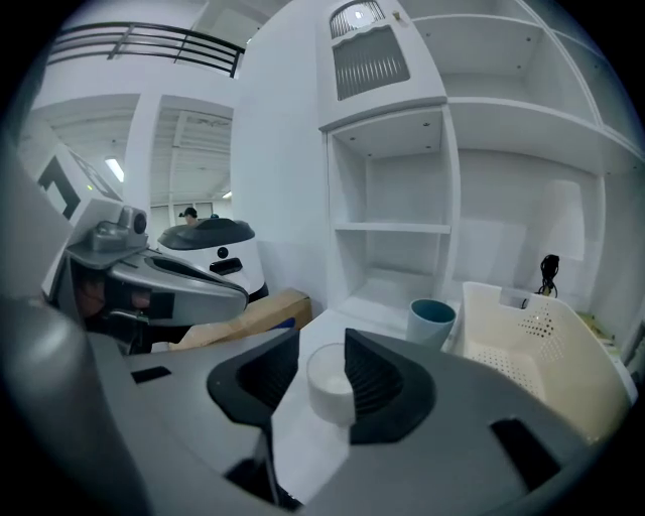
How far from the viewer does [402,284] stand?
20.42 inches

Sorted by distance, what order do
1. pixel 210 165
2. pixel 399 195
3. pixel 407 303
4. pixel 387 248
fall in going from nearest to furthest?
pixel 407 303
pixel 399 195
pixel 387 248
pixel 210 165

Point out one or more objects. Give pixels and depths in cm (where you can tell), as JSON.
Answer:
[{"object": "white cup", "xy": [330, 383], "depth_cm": 14.3}, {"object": "basket", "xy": [534, 353]}, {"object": "blue-grey cup", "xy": [431, 320]}]

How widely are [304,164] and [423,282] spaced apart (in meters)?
0.753

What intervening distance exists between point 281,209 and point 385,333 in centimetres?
82.9

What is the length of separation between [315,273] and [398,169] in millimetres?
611

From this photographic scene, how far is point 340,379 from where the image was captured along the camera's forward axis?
14.7 cm

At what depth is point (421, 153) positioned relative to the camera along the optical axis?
0.389m

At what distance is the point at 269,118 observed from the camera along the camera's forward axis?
31.42 inches

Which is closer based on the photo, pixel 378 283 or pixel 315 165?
pixel 378 283

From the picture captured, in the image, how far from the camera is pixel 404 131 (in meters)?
0.282

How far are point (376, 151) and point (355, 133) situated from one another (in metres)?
0.136

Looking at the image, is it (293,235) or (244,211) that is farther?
(244,211)

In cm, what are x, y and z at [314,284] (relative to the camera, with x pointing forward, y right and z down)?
(83.8, -4.5, 16.2)

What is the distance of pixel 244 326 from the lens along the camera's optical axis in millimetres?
494

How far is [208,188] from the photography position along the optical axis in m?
4.045

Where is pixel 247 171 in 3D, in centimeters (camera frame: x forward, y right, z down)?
(106.1, -60.6, -67.3)

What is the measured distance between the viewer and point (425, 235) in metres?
0.456
